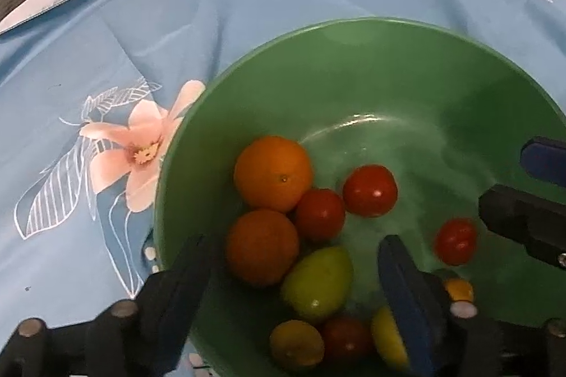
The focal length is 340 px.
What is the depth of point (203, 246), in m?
0.10
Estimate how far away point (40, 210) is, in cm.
19.5
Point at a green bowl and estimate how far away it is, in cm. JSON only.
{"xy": [417, 100], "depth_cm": 21.4}
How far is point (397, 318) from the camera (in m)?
0.09
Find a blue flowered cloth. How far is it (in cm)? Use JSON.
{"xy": [5, 176], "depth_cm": 23.0}
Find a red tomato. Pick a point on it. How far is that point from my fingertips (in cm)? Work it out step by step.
Where the fingertips would meet: pixel (298, 244), depth ≈ 13.1 cm
Red tomato: pixel (370, 189), depth ≈ 18.9 cm
Forward = object depth - fingertip depth = 18.9 - 13.1 = 5.8 cm
Right of the fingertips ≈ 4.0 cm
Down from the fingertips ≈ -1.6 cm
Straight-line distance = √(forward² + right² + down²) = √(5.8² + 4.0² + (-1.6)²) = 7.2 cm
